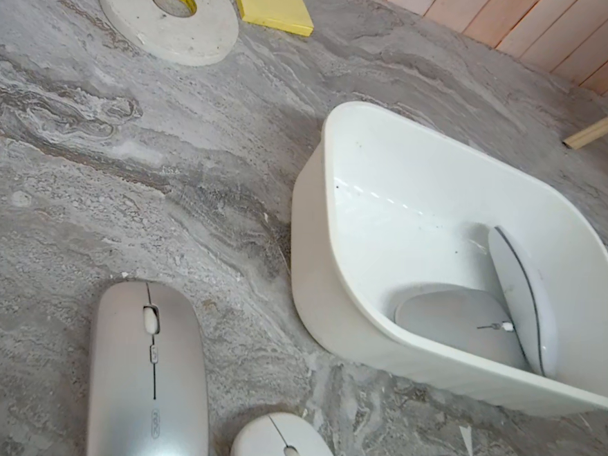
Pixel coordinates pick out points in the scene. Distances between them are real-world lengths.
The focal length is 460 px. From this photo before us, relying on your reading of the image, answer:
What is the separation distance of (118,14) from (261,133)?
0.449ft

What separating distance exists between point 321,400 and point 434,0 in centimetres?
54.5

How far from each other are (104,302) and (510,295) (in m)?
0.296

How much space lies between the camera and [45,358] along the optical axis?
201mm

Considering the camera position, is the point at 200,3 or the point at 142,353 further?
the point at 200,3

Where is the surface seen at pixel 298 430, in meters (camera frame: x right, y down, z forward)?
(-0.005, 0.093, 0.236)

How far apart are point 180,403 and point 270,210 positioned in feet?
0.496

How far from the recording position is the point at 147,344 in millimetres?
207

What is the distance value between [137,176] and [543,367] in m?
0.297

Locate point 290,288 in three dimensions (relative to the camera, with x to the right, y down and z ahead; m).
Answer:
(-0.012, 0.036, 0.299)

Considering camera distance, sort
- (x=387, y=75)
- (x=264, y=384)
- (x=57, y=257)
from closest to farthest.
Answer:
(x=57, y=257)
(x=264, y=384)
(x=387, y=75)

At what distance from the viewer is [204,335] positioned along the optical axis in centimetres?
25.1

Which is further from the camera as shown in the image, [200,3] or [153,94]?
[200,3]

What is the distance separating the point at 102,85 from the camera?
0.299 m

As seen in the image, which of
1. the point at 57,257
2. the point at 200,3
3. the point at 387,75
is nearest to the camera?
the point at 57,257

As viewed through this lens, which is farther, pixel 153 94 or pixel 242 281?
pixel 153 94

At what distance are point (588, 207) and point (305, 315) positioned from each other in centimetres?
40.1

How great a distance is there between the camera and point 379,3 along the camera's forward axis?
56.6 cm

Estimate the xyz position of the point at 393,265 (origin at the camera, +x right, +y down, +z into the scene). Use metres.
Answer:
(0.061, 0.025, 0.357)

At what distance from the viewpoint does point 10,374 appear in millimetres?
190

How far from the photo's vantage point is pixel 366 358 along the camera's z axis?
0.281 meters

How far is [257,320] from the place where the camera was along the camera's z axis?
0.275 meters

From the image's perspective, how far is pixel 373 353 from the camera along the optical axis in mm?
273
